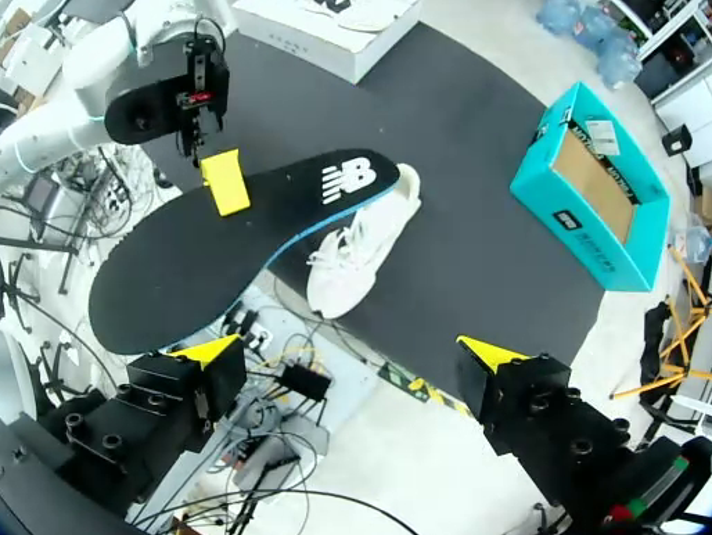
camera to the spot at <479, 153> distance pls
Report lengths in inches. 21.4
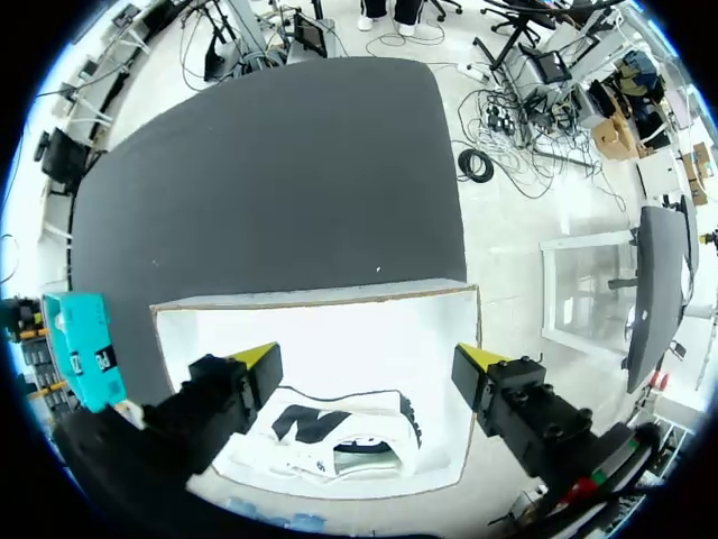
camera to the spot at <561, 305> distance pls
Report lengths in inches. 41.3
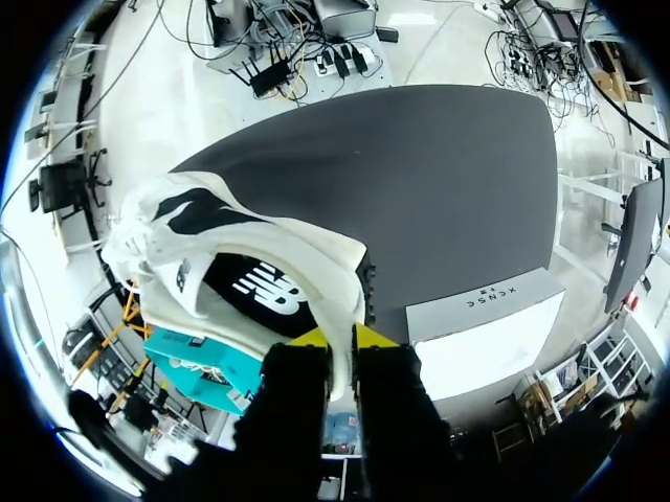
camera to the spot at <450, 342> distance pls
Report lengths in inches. 13.5
